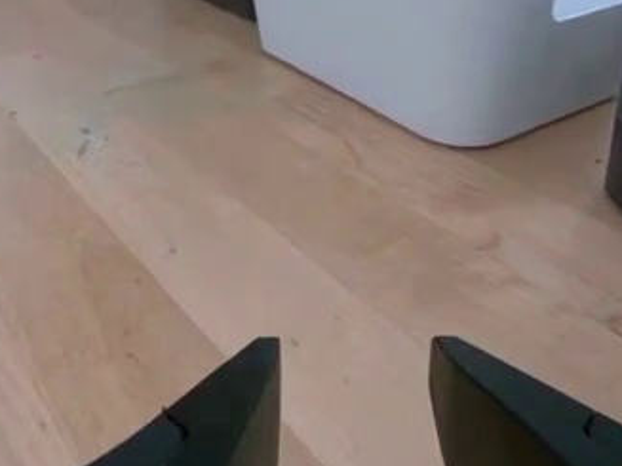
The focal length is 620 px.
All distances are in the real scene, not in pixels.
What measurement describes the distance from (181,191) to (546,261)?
14.0 centimetres

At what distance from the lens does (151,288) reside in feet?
0.654

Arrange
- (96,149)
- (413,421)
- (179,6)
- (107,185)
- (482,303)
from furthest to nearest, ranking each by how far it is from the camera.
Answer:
1. (179,6)
2. (96,149)
3. (107,185)
4. (482,303)
5. (413,421)

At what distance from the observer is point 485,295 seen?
0.194 m

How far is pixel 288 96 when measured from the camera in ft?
1.052

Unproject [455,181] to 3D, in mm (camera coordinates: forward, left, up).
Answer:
(249, -58, 20)

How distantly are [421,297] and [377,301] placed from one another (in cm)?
1.4

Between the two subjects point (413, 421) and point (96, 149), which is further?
point (96, 149)

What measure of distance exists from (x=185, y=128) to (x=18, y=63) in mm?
150

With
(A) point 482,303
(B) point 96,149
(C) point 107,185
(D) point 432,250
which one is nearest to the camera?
(A) point 482,303

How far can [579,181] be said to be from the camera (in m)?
0.246

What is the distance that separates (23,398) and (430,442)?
0.357 ft

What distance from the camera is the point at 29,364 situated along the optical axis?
0.568 ft

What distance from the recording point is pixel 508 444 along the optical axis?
0.075 metres

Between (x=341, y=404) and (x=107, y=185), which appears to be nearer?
(x=341, y=404)

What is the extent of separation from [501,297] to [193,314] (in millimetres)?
96

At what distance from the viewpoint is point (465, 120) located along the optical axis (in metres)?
0.260

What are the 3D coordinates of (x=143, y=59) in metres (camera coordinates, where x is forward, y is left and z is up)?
(0.370, 0.101, 0.104)

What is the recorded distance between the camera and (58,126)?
11.75 inches

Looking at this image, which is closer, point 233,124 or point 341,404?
point 341,404

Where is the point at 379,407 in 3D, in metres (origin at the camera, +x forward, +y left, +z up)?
(0.159, -0.018, -0.046)

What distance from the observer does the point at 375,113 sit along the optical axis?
0.301 metres

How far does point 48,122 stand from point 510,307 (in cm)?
23.6
